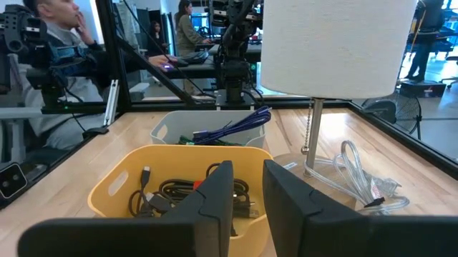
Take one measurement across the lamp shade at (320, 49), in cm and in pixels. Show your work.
Physical span ~ 14.2 cm
Edges: (262, 49), (403, 49)
Span in the image = 403 - 262 = 141 px
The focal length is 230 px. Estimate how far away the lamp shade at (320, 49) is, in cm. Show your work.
Distance = focal length * physical span / span in the image = 230 * 14.2 / 141 = 23.2 cm
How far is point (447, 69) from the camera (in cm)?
388.6
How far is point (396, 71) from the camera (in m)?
0.24
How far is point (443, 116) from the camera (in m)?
2.94
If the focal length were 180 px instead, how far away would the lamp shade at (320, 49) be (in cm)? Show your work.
Distance = focal length * physical span / span in the image = 180 * 14.2 / 141 = 18.1 cm
